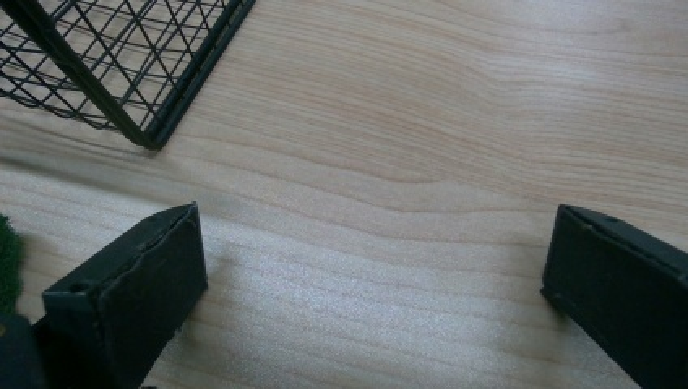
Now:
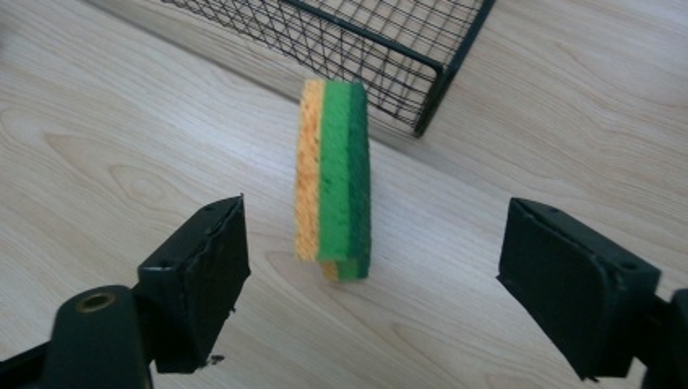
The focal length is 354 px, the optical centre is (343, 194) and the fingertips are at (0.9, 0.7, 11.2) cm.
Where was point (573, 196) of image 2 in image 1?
[483, 208]
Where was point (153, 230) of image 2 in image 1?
out of view
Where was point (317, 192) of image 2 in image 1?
out of view
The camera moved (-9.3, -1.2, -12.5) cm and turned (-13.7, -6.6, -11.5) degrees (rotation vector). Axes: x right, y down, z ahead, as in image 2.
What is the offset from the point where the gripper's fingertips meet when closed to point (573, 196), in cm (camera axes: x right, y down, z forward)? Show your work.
In image 1: (483, 208)
Lens distortion: small
With the camera's turn undone = (483, 208) rotated by (13.7, 6.6, 11.5) degrees = (537, 155)
Disparity in y = 155 - 196 = -41 px
Pixels from centre = 155 - 194 = -39 px
Depth = (focal length × move down - pixels from centre × move ahead) / disparity = (354 × (-1.2) - (-39) × (-12.5)) / (-41) = (-424.8 - 487.5) / (-41) = -912.3 / (-41) = 22.3 cm
Right of the camera = (x - centre x) × depth / focal length = (573 - 343) × 22.3 / 354 = 14.5 cm
Down from the camera = (y - centre y) × depth / focal length = (196 - 194) × 22.3 / 354 = 0.1 cm
From the fingertips = (right, down, depth) - fingertips = (14.5, 0.1, 22.3) - (0.9, 0.7, 11.2) = (13.6, -0.6, 11.1) cm
Between the fingers? no
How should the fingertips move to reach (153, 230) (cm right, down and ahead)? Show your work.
In image 1: out of view, so can't triangulate
Depth ≈ 23.0 cm
Right of the camera = (x - centre x) × depth / focal length = (153 - 343) × 23.0 / 354 = -12.3 cm
Down from the camera = (y - centre y) × depth / focal length = (230 - 194) × 23.0 / 354 = 2.3 cm
From the fingertips = (right, down, depth) - fingertips = (-12.3, 2.3, 23.0) - (0.9, 0.7, 11.2) = (-13.2, 1.6, 11.8) cm
Between the fingers? no
